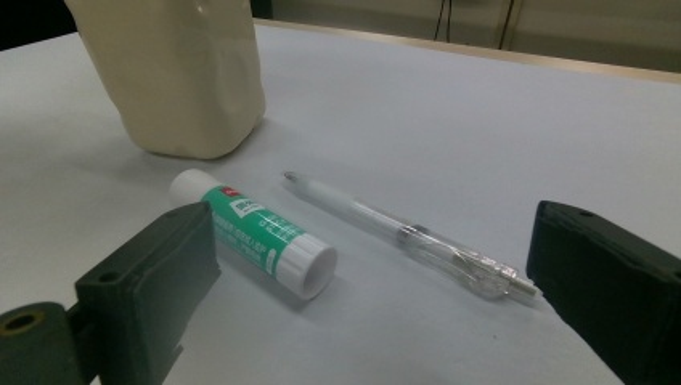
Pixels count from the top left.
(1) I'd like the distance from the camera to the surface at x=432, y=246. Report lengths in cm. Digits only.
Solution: 16.4
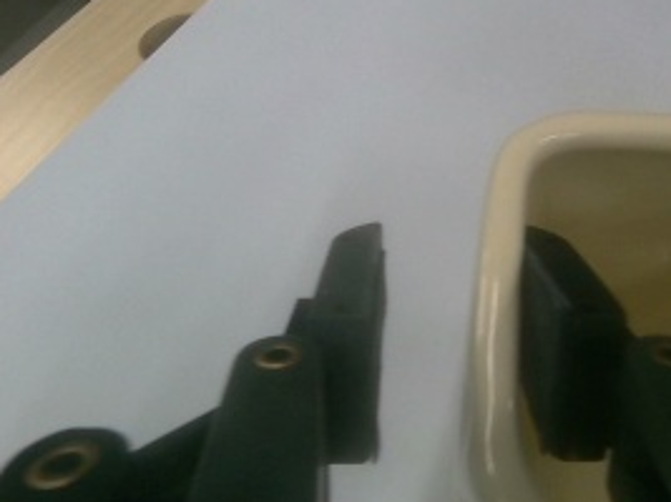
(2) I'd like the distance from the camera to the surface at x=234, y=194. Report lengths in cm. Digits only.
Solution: 24.3
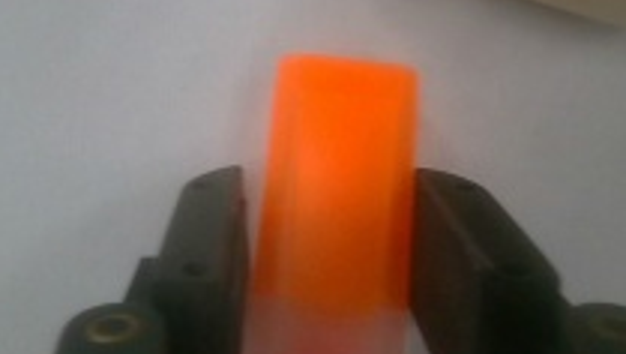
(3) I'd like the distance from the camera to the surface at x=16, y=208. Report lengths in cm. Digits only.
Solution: 10.8
